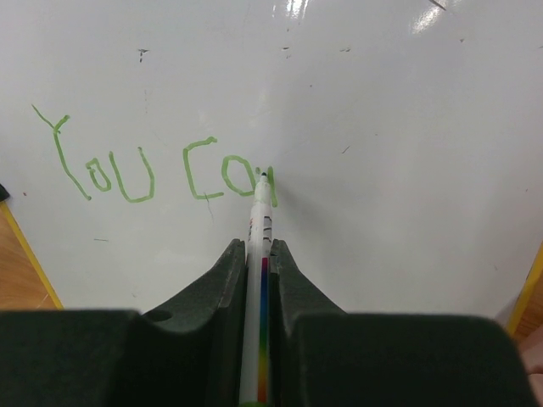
Question: Pixel (81, 260) or pixel (170, 86), farther from camera?
Answer: pixel (81, 260)

Question: Do you think pixel (13, 122) or pixel (326, 124) is closer to the camera?
Answer: pixel (326, 124)

Question: Determine whether pixel (61, 306) or pixel (92, 346) is closer to the camera.
Answer: pixel (92, 346)

Question: What is the depth value of pixel (302, 295) in centimeters? Round it.
Answer: around 9 cm

Question: Report the point-to-point distance between pixel (302, 295) and pixel (326, 124). Report lengths in centimeters. Round it.
Answer: around 11 cm

